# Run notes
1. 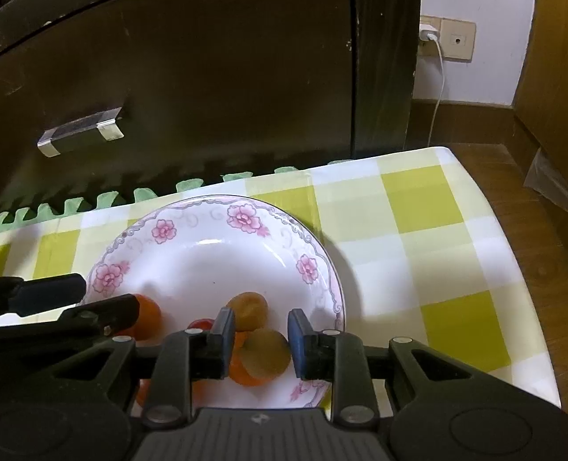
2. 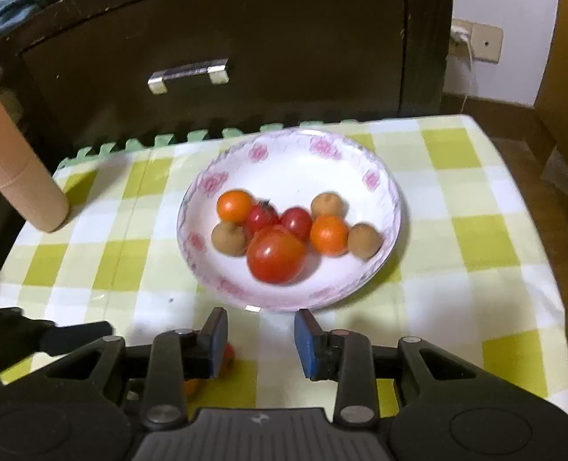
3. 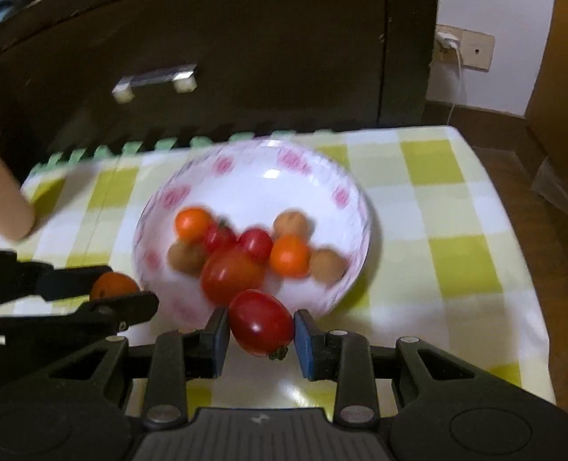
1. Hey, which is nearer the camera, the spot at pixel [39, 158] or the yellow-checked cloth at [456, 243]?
yellow-checked cloth at [456, 243]
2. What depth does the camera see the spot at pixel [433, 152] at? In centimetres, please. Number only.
30.1
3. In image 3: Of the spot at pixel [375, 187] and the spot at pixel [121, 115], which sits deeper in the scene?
spot at pixel [121, 115]
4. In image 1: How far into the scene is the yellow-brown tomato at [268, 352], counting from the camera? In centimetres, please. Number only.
16.9
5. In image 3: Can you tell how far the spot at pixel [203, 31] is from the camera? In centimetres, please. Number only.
25.7
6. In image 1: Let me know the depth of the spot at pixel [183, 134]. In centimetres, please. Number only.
25.5
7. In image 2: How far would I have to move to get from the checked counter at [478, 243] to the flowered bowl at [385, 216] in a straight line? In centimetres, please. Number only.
9.1
